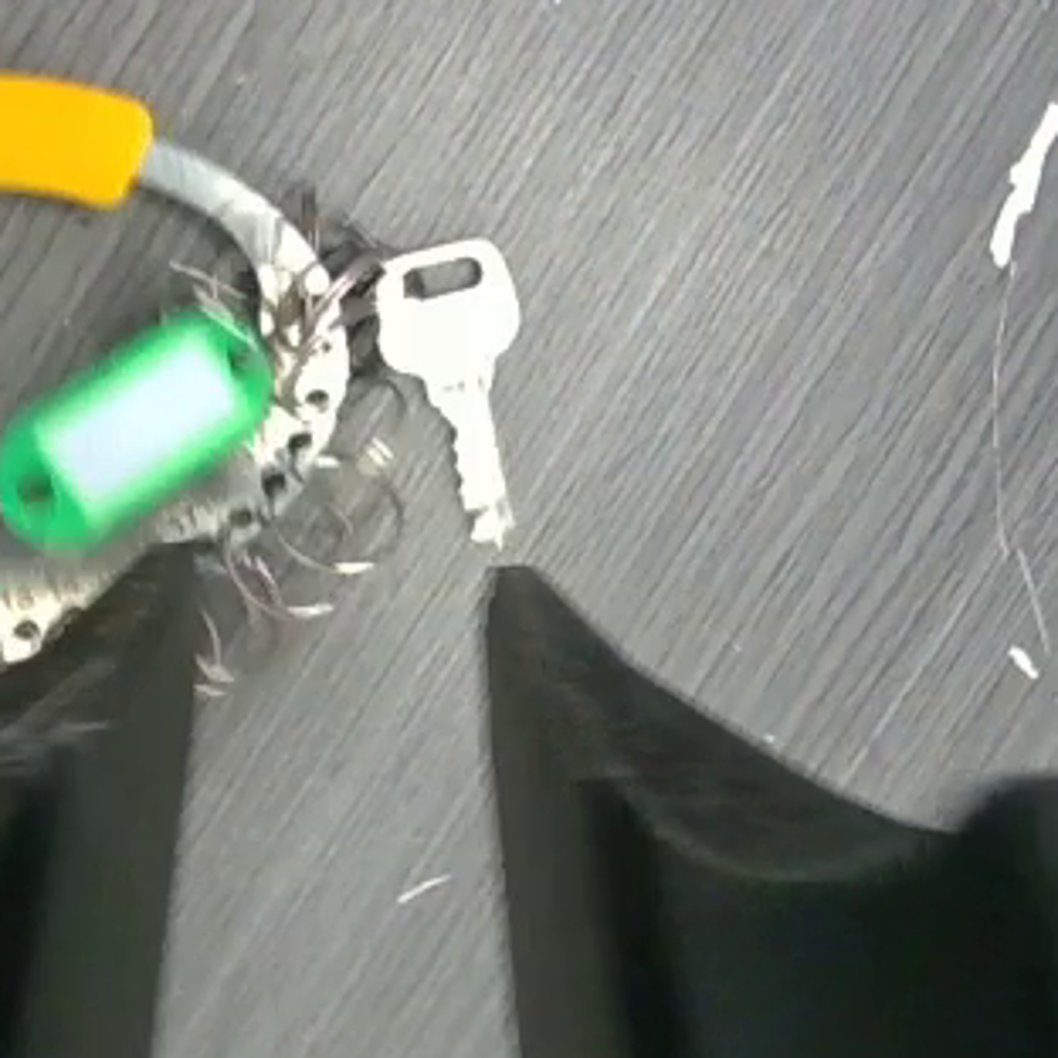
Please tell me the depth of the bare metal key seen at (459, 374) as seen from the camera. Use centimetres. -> 22.8 cm
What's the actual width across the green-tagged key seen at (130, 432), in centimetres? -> 2.4 cm
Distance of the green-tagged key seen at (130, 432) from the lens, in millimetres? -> 200 mm
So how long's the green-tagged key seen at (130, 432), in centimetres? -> 4.9 cm
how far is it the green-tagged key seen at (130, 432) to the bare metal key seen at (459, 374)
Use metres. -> 0.059 m
